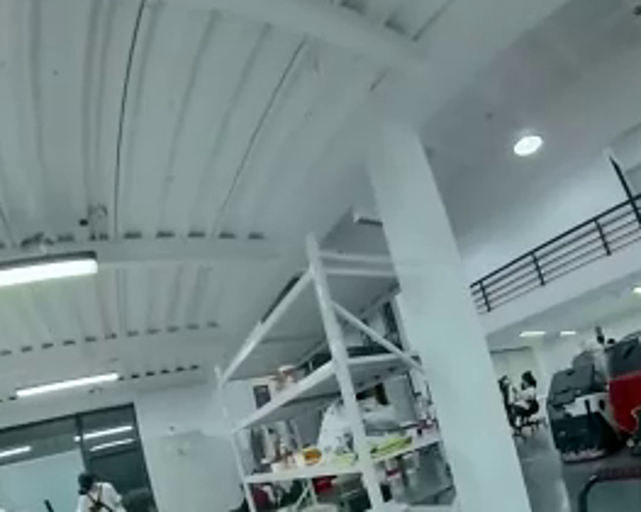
What's the range from the camera to pixel (208, 320)?

14.9 ft

I'd like the distance from the camera to pixel (595, 249).

19.8 ft

Give me the depth of pixel (118, 296).

11.4 ft

How far does pixel (495, 242) lie from the point of view of this shot?

26.7 ft

From where this photo was taken, how far away is pixel (166, 483)?

15.4 ft

From where this photo was taken, how far away is pixel (591, 96)?

17.2 ft

